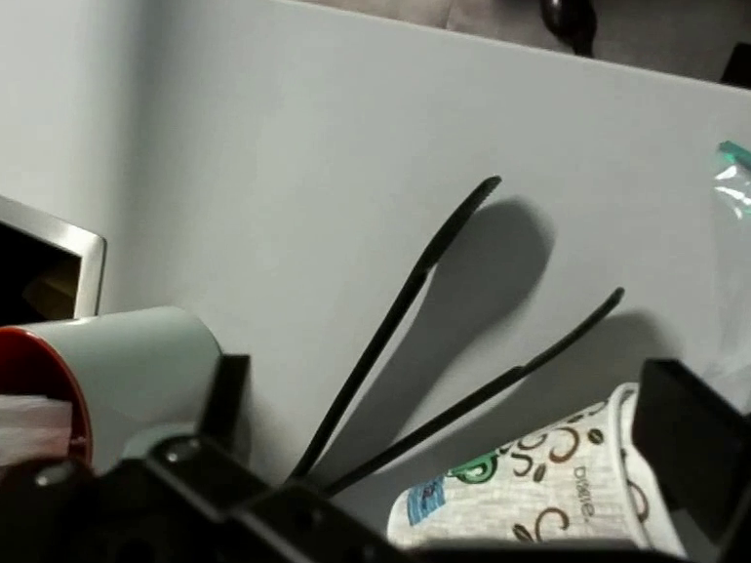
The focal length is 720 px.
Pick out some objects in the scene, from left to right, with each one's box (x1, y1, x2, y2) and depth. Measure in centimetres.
black plastic utensil: [289, 176, 501, 478]; 32.4 cm
black plastic utensil: [323, 287, 624, 497]; 32.4 cm
paper coffee cup: [387, 383, 684, 556]; 24.7 cm

